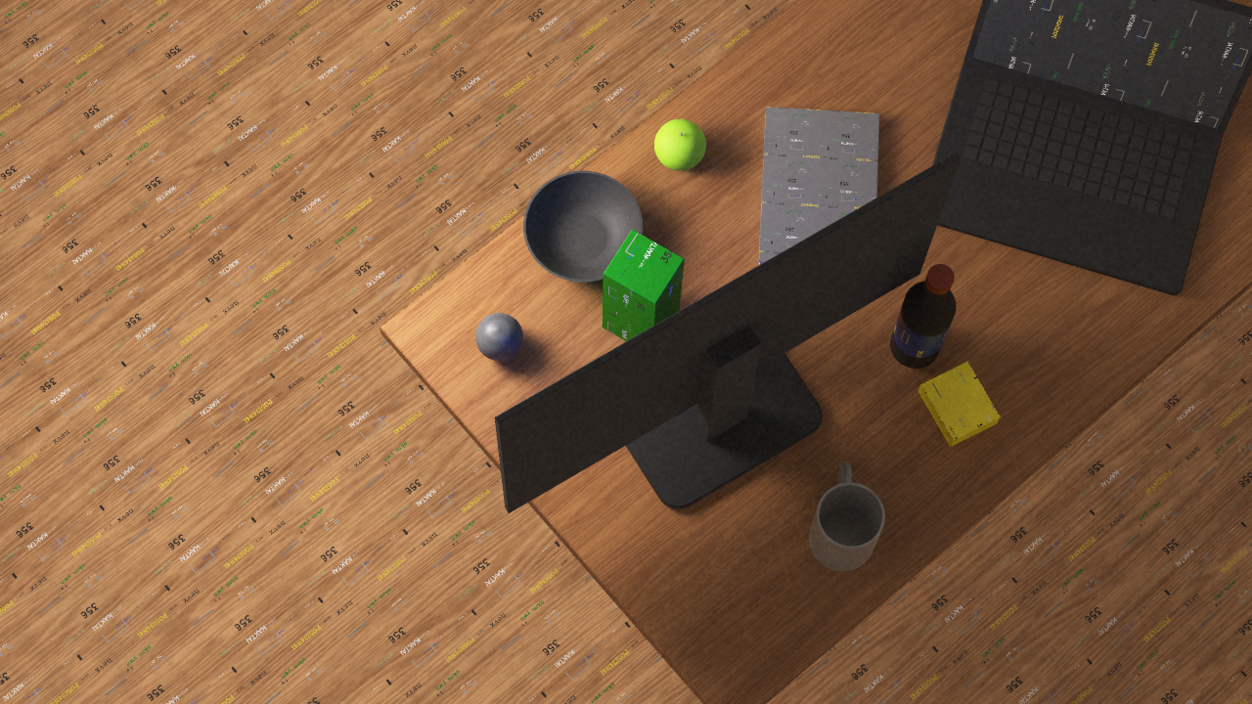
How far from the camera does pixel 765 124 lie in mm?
3080

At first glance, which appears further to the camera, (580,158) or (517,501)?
(580,158)

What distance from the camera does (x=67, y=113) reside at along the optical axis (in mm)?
3980

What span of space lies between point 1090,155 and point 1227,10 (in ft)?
0.812

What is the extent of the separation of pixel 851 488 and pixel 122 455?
1387 millimetres

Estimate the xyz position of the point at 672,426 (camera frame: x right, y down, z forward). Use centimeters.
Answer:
(5.4, 8.8, 295.8)

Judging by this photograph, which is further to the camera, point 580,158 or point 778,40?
point 580,158

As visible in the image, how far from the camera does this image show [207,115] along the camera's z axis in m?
3.983

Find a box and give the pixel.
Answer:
[959,404]

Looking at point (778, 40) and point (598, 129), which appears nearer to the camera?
point (778, 40)

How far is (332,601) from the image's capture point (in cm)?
373.4

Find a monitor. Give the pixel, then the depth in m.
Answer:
[713, 359], 2.701 m

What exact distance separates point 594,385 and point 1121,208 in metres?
0.809

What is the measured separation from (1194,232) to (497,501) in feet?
3.959

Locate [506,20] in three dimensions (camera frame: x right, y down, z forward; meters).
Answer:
(-0.192, -0.531, 4.044)

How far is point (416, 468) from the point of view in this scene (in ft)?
12.471

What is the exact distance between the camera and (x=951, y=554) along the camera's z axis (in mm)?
3770

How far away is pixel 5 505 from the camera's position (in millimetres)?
3774

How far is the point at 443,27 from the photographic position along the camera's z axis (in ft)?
13.248
